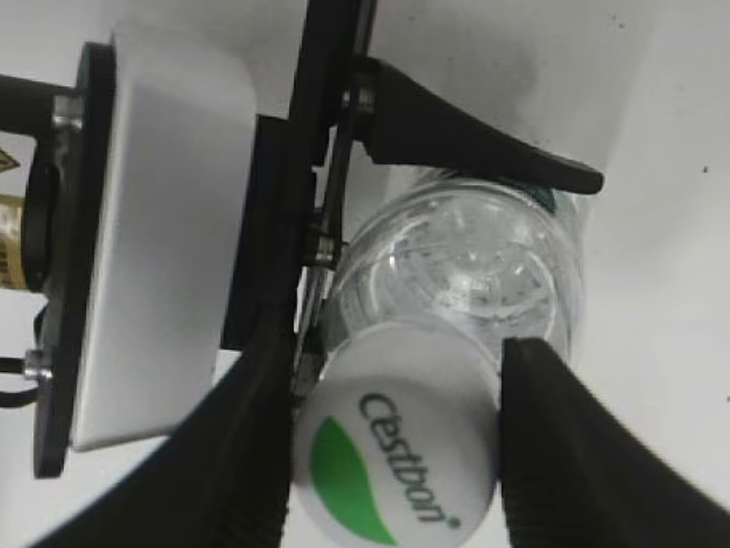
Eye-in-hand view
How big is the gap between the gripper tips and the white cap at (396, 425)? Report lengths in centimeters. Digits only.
1.4
